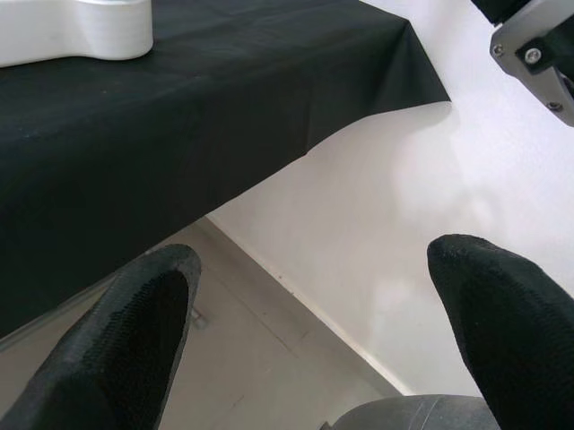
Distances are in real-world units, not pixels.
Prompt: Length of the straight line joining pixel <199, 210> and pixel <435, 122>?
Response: 0.349 m

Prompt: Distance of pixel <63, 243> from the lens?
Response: 0.251 m

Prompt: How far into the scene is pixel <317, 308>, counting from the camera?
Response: 0.917 m

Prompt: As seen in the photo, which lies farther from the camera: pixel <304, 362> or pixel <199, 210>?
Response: pixel <304, 362>

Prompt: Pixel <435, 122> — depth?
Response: 0.494 m

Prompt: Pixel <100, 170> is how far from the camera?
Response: 0.238 m

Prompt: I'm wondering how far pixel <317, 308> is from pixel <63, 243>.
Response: 0.735 m

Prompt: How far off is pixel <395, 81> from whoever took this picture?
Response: 0.463 m

